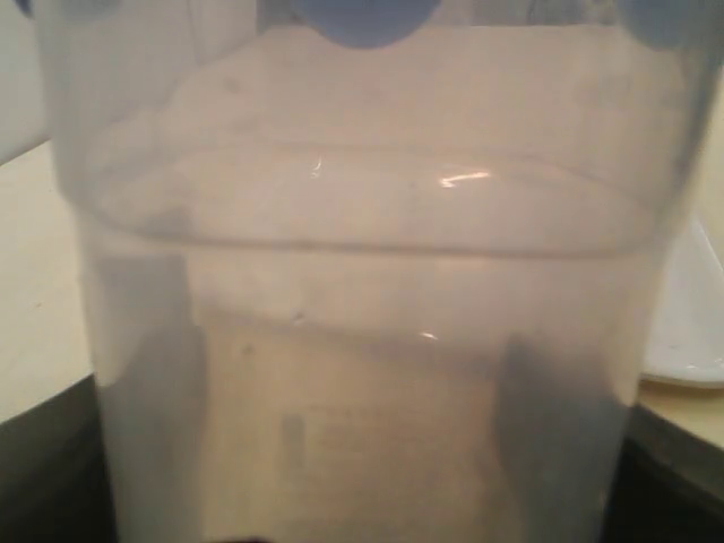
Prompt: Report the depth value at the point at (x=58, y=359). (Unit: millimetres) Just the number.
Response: 245

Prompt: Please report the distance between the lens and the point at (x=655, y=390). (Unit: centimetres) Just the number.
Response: 21.4

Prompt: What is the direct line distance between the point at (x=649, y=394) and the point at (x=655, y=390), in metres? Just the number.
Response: 0.003

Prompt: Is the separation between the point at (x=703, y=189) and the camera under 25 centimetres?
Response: no

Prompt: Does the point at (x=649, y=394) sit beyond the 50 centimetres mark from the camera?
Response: no

